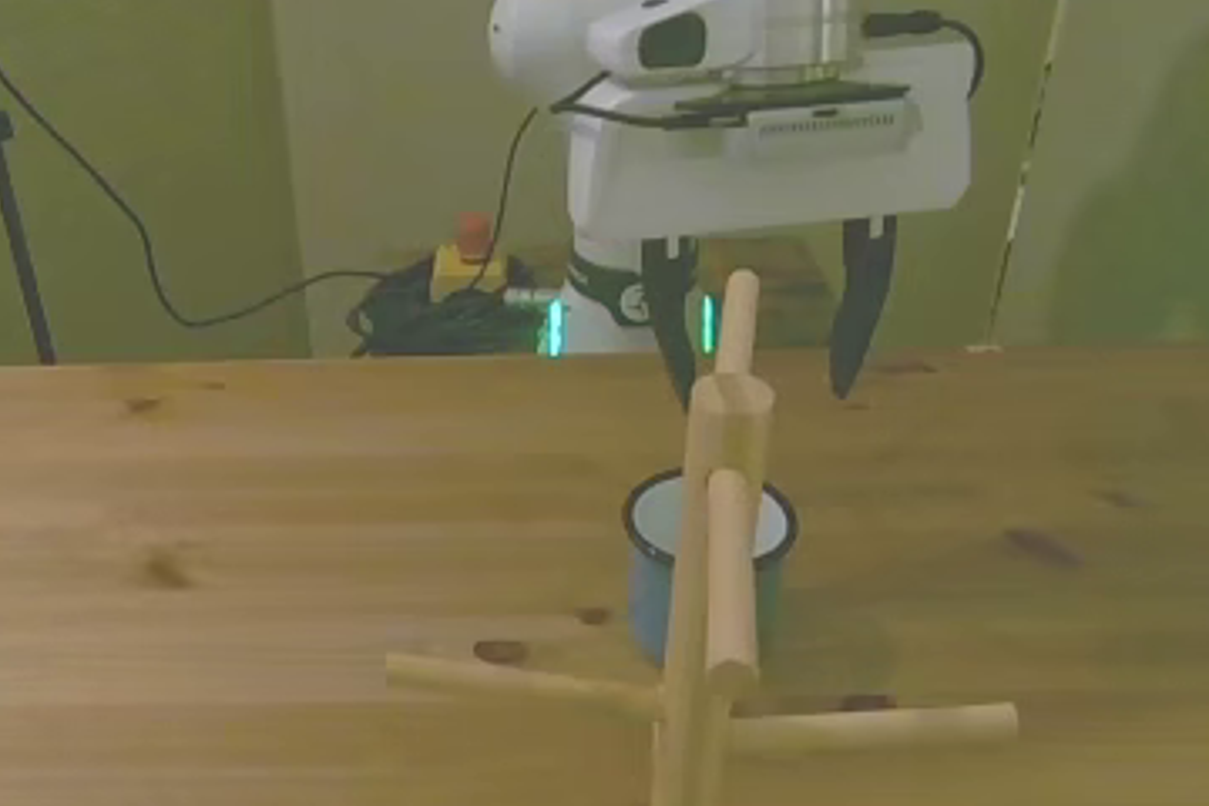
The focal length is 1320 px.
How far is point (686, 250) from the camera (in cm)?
64.7
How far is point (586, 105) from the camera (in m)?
0.622
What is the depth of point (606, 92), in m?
0.609
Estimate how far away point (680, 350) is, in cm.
66.6
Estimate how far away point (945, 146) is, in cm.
63.6
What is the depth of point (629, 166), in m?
0.622
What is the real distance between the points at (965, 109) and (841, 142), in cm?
6.2
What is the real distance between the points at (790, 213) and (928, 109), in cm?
7.9
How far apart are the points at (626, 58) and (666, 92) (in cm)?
2.6
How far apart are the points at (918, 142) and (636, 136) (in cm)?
13.9
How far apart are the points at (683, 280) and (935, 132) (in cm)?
13.7
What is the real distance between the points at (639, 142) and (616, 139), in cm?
1.4
